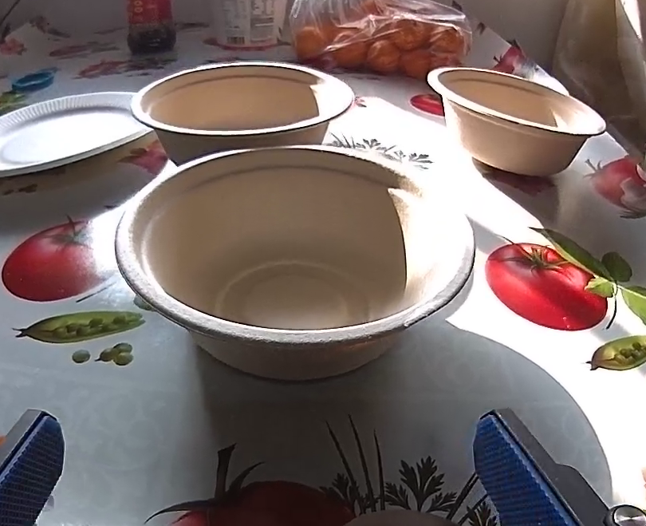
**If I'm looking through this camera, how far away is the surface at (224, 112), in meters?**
0.324 meters.

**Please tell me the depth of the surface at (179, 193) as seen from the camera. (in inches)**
8.0 inches.

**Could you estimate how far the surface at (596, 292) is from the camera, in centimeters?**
22.8 centimeters.

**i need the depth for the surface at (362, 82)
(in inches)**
18.7 inches.

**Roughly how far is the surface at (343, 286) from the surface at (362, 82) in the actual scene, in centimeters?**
32.4 centimeters.

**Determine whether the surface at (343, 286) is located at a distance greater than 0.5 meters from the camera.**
No.

